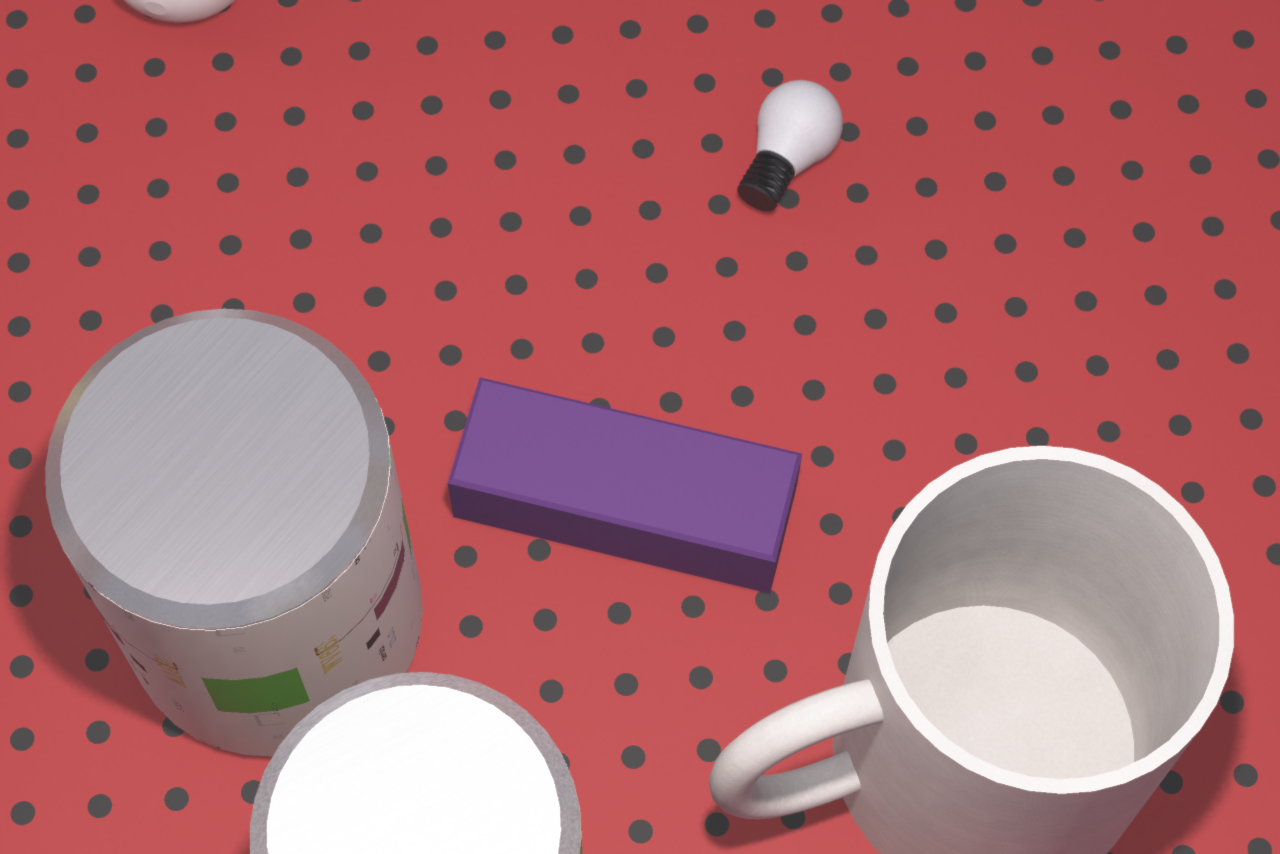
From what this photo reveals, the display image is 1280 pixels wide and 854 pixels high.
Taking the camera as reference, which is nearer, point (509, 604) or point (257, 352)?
point (257, 352)

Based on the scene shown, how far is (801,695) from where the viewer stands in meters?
0.659

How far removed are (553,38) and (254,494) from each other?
0.711 feet

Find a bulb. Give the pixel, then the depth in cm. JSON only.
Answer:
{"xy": [790, 140], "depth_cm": 69.7}

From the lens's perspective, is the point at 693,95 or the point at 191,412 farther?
the point at 693,95

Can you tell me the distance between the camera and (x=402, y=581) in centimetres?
61.3

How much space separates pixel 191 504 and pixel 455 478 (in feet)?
0.344

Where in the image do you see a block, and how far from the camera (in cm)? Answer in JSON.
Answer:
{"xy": [624, 484], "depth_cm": 65.2}

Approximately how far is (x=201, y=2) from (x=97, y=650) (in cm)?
17.7

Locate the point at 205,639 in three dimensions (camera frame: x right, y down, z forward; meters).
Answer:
(-0.092, 0.045, 0.561)

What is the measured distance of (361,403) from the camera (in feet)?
1.868

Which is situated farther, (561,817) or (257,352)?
(257,352)

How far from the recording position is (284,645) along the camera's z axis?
1.880ft

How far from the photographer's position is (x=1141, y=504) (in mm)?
575

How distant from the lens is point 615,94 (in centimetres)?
72.4

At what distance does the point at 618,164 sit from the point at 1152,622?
200 millimetres

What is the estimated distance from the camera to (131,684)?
25.95 inches

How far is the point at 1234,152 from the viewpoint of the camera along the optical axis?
28.27 inches

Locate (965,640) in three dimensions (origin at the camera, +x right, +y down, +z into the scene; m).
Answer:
(0.082, 0.053, 0.661)
